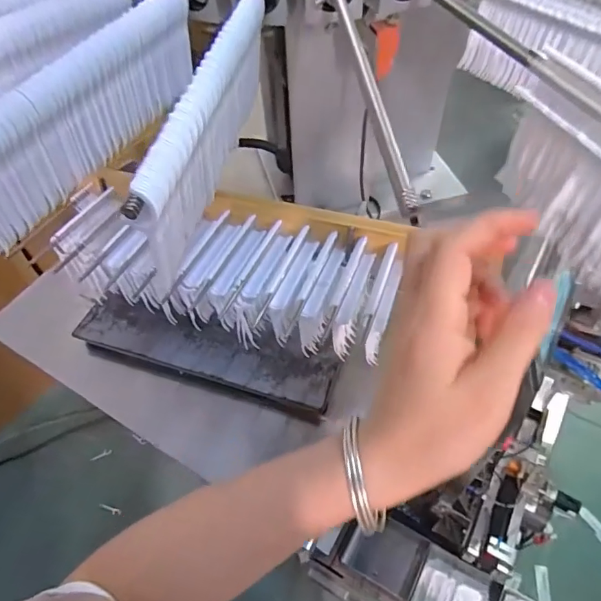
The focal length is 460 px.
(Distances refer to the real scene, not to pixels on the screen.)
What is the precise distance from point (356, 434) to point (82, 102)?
0.25 meters

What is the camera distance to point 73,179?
0.29 meters

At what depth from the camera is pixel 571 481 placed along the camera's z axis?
1.31 metres

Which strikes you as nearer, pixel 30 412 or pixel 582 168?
pixel 582 168

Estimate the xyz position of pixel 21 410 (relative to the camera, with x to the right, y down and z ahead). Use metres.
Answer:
(-0.942, 0.371, 1.493)

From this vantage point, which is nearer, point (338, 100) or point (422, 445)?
point (422, 445)

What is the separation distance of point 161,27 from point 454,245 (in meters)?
0.25

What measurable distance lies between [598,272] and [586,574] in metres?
1.41

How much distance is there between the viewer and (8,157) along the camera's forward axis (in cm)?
23.9

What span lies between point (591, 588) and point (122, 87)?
1.58m

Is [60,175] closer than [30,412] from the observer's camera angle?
Yes

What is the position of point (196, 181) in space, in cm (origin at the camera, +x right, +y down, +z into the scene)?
(-5.7, -6.4, 24.7)

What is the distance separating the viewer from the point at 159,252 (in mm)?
216

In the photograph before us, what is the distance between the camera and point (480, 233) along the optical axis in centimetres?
21.0

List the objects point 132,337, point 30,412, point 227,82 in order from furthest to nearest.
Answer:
point 30,412 → point 132,337 → point 227,82

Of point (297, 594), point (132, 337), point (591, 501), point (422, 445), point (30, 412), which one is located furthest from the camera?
point (30, 412)

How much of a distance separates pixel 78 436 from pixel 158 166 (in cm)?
146.8

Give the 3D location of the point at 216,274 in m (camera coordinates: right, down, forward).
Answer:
(-0.075, -0.023, 0.407)

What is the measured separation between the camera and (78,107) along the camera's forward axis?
27.0 centimetres

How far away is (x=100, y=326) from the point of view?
509 mm

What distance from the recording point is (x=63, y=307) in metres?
0.55

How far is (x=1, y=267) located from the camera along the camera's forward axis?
1.22 meters

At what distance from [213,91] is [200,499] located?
238mm
